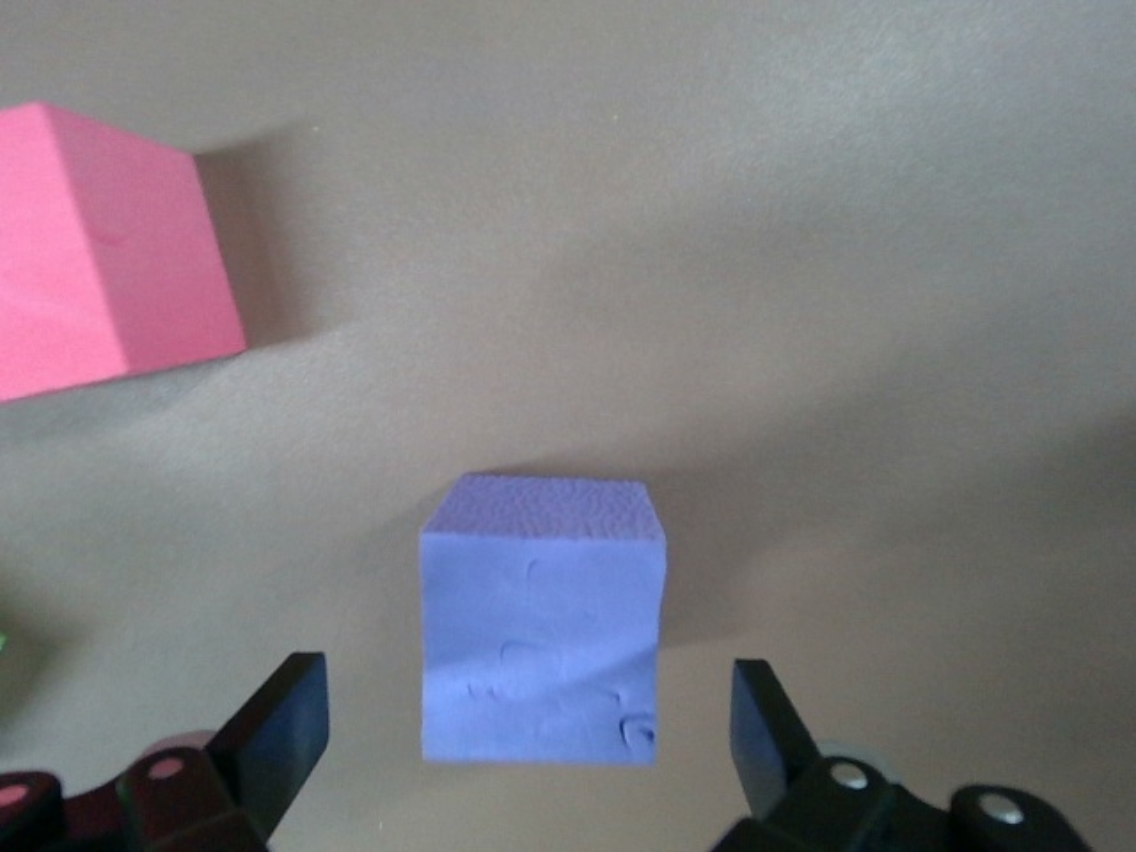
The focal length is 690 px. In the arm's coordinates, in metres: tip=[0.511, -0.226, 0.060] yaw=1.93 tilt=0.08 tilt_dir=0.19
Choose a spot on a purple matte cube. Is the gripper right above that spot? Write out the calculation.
Purple matte cube: pixel (542, 623)
Spot straight below the gripper: (531, 682)
Offset right in the picture ≈ 0.003 m
Offset up in the picture ≈ 0.016 m
Picture right, in the arm's axes = (cos(yaw), sin(yaw)) = (cos(1.93), sin(1.93)) = (-0.352, 0.936)
Picture up, in the arm's axes = (-sin(yaw), cos(yaw)) = (-0.936, -0.352)
Move = offset right * picture right + offset up * picture up = 0.003 * (-0.352, 0.936) + 0.016 * (-0.936, -0.352) = (-0.016, -0.003) m
Goal = tip + move = (0.511, -0.226) + (-0.016, -0.003) = (0.495, -0.229) m
Distance to move = sqrt((-0.016)^2 + (-0.003)^2) = 0.016 m
Lined up (within 0.02 m)? 0.016 < 0.02, so yes
